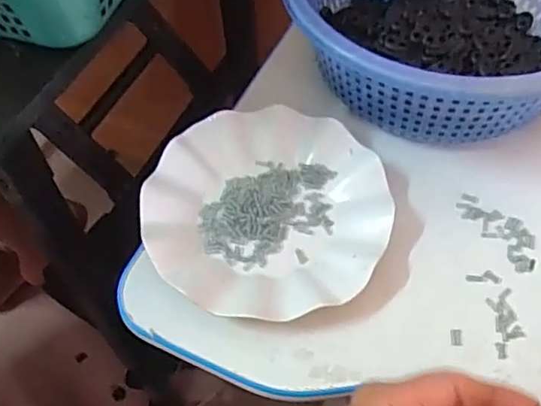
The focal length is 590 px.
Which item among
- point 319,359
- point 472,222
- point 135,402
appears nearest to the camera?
point 319,359

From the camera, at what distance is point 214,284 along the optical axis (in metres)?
0.41

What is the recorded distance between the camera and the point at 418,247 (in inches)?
17.31

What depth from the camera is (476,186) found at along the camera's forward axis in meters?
0.47

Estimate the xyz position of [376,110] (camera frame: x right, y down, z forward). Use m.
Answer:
(0.084, -0.073, 0.468)

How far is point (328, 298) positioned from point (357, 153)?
0.422 ft

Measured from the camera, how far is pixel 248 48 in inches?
29.71

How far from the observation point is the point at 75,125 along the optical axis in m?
0.58

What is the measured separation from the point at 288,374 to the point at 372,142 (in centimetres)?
20.9

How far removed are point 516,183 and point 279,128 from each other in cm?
19.5

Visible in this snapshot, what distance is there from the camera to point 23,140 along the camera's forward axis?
1.397ft

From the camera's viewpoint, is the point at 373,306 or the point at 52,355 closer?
the point at 373,306

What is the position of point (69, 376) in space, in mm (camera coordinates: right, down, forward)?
(-367, 316, 1068)

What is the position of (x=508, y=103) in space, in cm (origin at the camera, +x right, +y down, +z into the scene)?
(17.1, -7.2, 42.6)

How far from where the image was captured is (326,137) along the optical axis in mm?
483

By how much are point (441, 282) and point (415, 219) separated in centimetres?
5.4

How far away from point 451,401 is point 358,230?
16.1cm

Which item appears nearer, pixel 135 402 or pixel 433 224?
pixel 433 224

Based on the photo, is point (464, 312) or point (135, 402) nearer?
point (464, 312)

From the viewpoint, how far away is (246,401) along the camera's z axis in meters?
1.01

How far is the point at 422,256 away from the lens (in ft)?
1.43

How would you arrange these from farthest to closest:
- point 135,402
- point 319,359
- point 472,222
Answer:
point 135,402
point 472,222
point 319,359

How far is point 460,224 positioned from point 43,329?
2.996 ft
